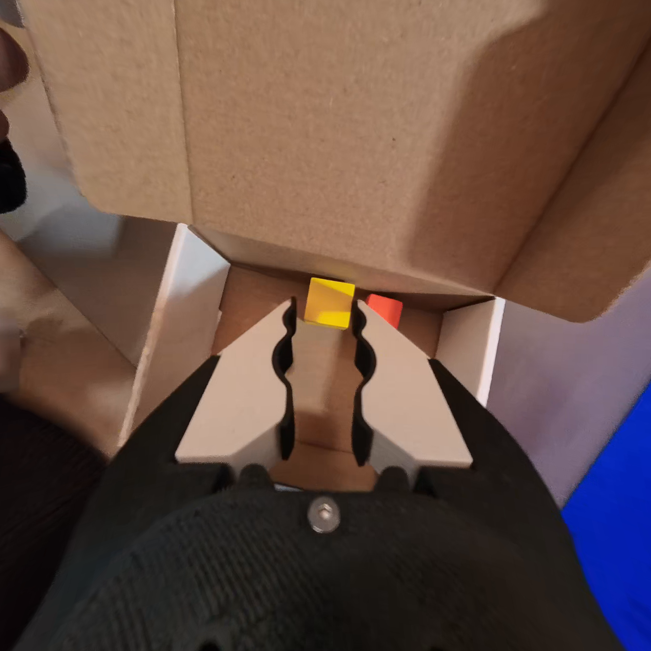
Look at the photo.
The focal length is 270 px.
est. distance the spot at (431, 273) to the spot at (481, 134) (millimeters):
52
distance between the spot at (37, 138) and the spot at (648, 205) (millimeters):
312
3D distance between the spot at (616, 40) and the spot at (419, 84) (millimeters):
53
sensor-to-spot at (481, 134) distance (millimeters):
94
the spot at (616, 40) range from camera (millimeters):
77
